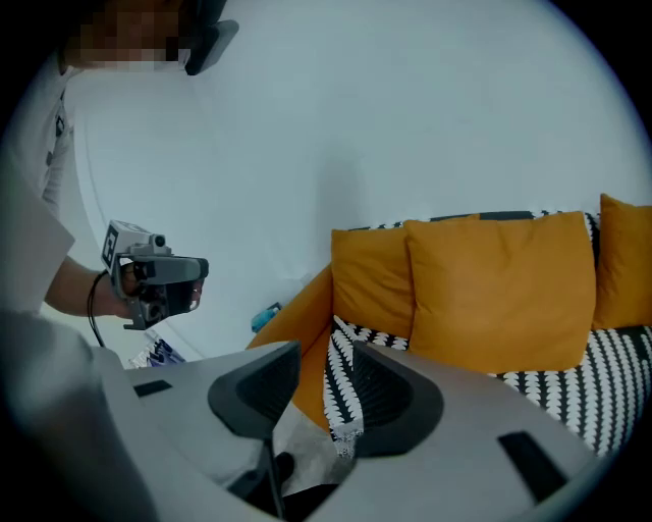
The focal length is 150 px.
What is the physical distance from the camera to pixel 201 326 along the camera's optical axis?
2.332 ft

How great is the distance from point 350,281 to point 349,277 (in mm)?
16

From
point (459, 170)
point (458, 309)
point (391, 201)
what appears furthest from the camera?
point (391, 201)

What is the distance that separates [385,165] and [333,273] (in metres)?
0.50

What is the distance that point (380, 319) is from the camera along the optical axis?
50.6cm

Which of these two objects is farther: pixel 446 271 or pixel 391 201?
pixel 391 201

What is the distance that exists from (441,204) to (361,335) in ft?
1.93

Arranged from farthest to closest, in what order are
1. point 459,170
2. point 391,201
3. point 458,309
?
point 391,201, point 459,170, point 458,309

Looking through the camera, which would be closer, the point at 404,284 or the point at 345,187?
the point at 404,284

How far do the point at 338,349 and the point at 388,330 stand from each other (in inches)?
7.40

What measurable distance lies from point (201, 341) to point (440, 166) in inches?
57.23

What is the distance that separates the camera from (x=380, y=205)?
2.081ft

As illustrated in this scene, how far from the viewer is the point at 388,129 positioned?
456mm

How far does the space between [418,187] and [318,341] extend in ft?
2.46

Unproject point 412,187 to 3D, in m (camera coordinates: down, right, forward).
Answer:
(-0.285, 0.335, 0.528)

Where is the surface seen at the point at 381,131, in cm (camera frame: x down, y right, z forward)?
(-49.2, 20.9, 47.0)

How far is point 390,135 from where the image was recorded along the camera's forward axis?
1.520ft

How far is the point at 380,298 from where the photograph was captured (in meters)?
0.50

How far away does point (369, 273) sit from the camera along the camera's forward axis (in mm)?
531

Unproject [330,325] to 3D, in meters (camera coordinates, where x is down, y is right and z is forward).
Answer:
(0.309, 0.017, 0.683)

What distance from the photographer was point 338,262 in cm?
63.8

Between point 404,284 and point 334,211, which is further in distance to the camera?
point 334,211

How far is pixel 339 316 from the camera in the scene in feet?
2.11
